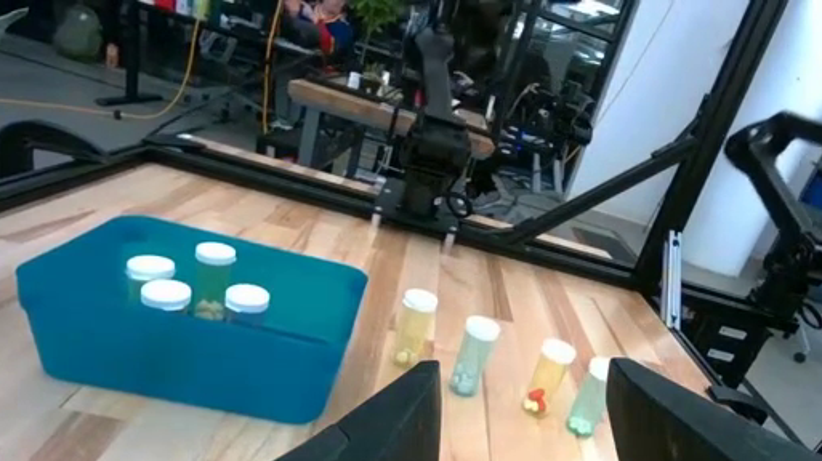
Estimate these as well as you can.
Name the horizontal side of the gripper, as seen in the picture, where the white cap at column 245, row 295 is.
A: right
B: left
B
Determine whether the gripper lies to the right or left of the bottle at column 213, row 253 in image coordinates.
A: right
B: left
A
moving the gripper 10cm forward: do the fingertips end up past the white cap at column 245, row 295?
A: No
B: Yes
A
